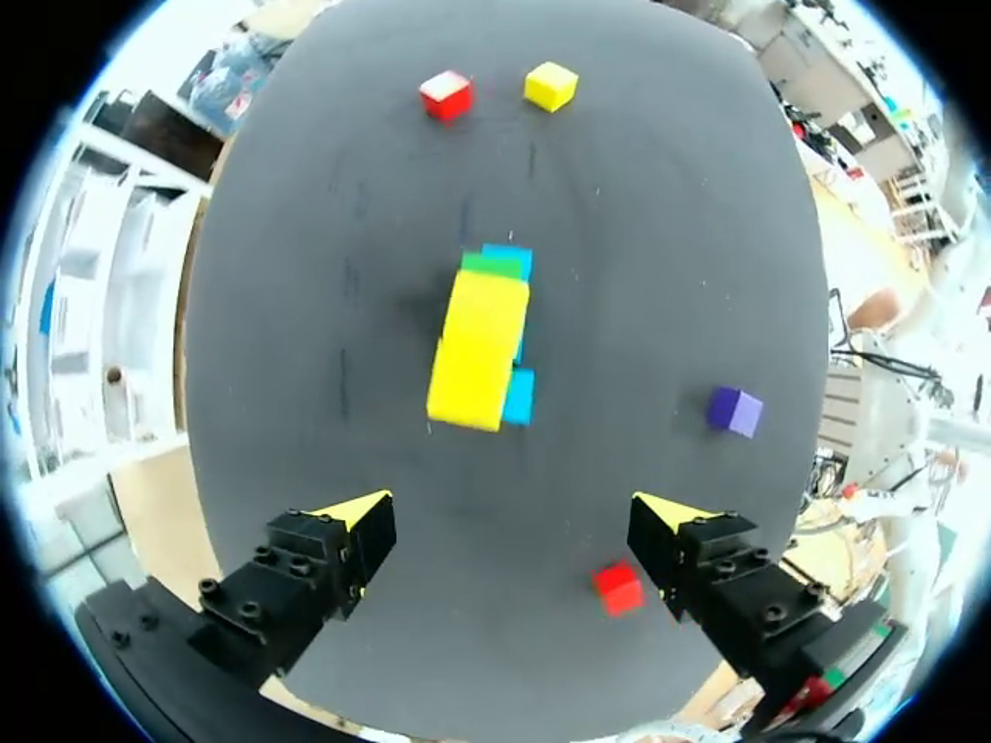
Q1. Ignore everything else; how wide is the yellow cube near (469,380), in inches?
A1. 1.2

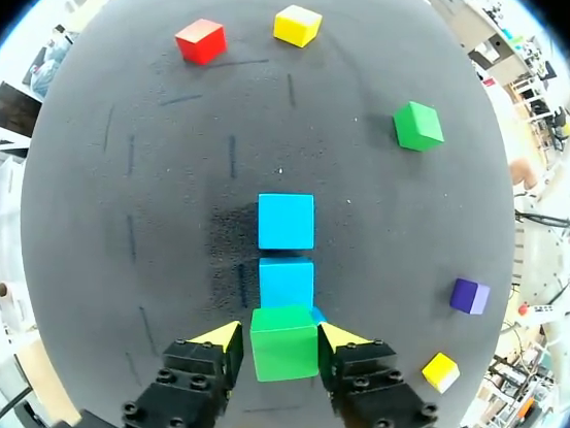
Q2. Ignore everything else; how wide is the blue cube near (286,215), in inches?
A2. 1.2

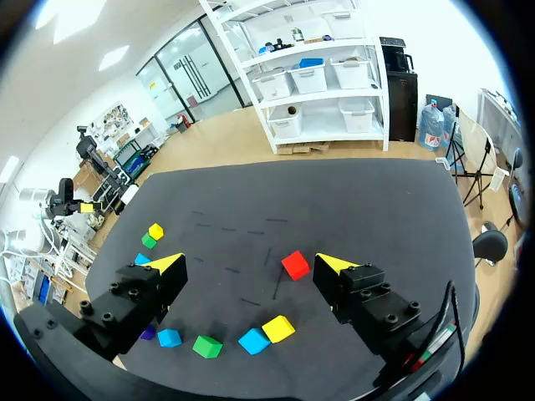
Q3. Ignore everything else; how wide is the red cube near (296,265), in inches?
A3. 1.2

